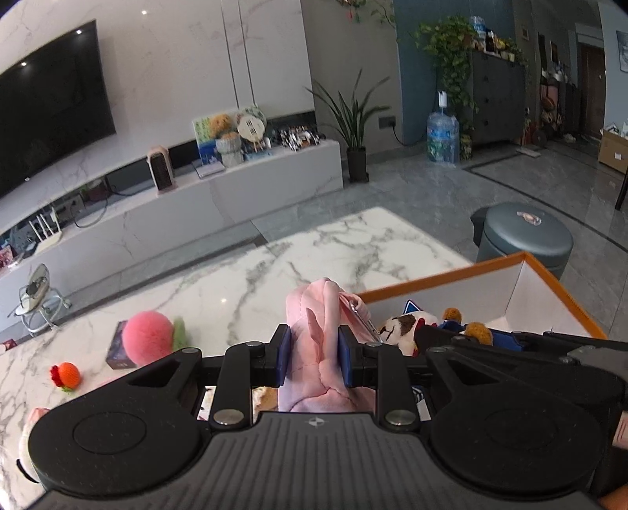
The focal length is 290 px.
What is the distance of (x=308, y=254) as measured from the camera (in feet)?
1.713

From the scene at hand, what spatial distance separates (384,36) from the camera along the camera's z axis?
1.558 meters

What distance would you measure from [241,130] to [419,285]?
1436mm

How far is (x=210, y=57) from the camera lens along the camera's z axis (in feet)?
3.944

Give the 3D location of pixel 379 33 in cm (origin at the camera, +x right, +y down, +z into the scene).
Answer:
(43.9, -158.4, 153.3)

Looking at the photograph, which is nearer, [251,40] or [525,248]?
[525,248]

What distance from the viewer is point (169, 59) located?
1103 millimetres

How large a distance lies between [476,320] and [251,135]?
1.446m

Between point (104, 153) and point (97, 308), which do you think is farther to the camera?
point (104, 153)

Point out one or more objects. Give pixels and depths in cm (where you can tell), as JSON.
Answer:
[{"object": "small orange toy", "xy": [67, 375]}, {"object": "marble table", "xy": [314, 255], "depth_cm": 51.7}, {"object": "orange-rimmed white box", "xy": [548, 277], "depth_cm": 24.2}, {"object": "brown-and-white plush", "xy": [400, 326]}, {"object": "water bottle", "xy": [442, 135]}, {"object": "long white cabinet", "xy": [236, 188], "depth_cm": 141.0}]

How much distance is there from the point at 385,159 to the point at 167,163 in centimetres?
153.1

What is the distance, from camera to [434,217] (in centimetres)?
135.5

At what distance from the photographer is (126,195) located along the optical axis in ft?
4.382

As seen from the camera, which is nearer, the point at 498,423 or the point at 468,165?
the point at 498,423

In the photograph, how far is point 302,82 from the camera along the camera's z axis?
1.511m

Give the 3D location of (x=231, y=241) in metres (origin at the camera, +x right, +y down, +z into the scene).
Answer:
(-0.409, -0.104, 1.387)

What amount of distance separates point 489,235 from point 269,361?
2.035 feet

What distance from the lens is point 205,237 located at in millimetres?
1444
